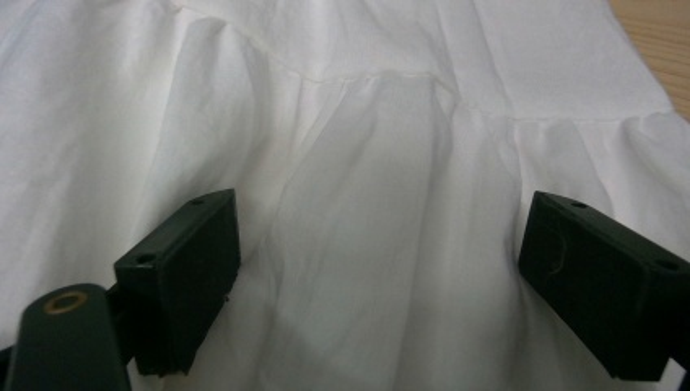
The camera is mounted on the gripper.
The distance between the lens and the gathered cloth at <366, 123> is 121 mm.
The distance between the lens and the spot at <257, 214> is 100 mm.
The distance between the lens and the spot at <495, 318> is 94 mm.
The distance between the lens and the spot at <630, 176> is 109 mm.
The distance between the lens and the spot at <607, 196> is 98 mm.
